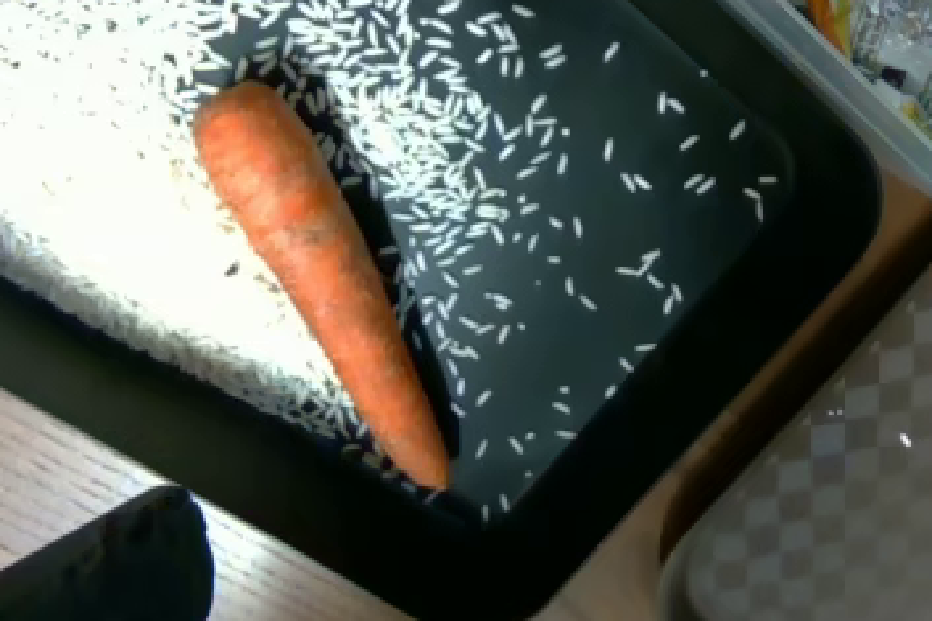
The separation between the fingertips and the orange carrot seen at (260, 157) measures 158 millimeters.
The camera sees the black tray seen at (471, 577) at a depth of 281 millimeters.
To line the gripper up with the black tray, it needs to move 41 millimeters left.
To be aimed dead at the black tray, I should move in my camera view down.
